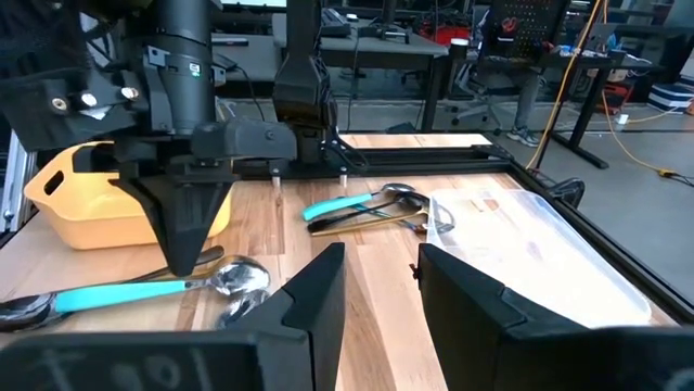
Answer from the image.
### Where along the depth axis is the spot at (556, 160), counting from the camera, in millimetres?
2772 mm

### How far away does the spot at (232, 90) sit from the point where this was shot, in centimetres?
87.9 cm

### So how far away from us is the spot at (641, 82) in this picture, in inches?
160.3 in

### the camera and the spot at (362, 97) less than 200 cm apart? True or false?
false

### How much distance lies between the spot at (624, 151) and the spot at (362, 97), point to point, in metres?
2.365 m

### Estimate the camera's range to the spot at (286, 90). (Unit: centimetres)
49.5 cm

